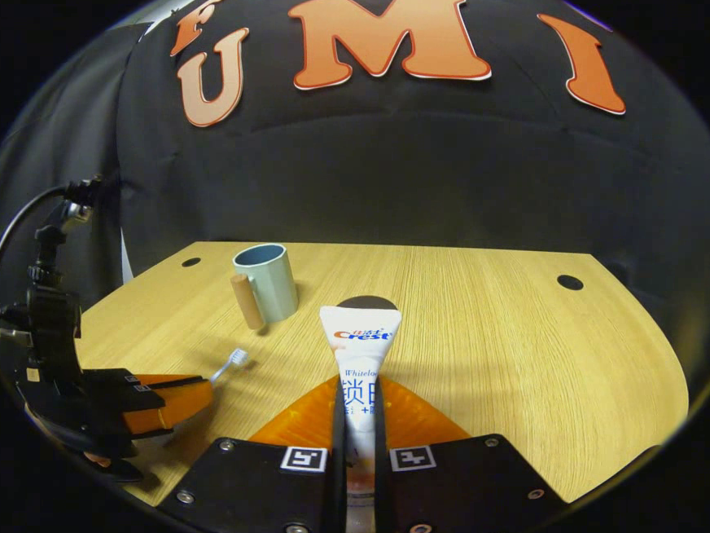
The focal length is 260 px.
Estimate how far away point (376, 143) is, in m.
0.428
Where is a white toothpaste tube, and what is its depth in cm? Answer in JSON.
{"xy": [361, 356], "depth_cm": 14.4}
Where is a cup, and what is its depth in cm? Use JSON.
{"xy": [267, 281], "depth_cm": 32.0}
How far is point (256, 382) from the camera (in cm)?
24.8
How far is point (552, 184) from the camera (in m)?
0.356
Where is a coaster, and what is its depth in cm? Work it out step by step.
Location: (366, 301)
Opposite edges: (342, 301), (393, 303)
Size in pixels = √((393 - 342)² + (303 - 301)²) = 51 px
True size ≈ 7.6 cm
Depth = focal length · true size / size in pixels = 260 · 7.6 / 51 = 38.7 cm
